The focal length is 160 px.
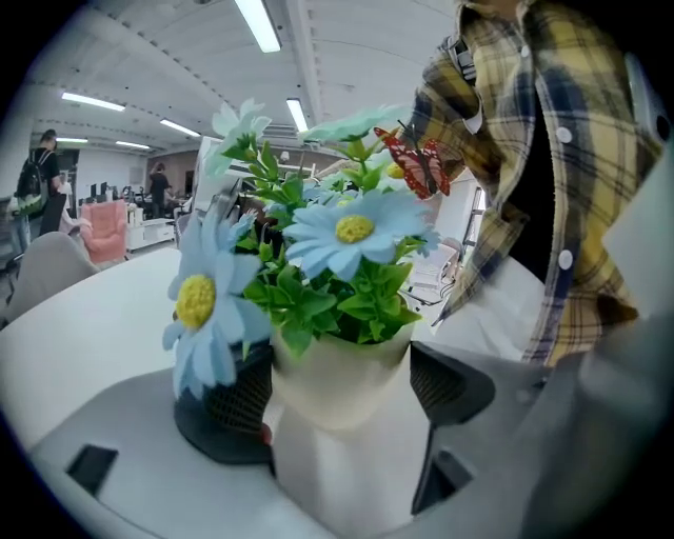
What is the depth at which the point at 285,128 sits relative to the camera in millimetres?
2983

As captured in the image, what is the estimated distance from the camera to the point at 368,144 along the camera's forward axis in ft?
11.272
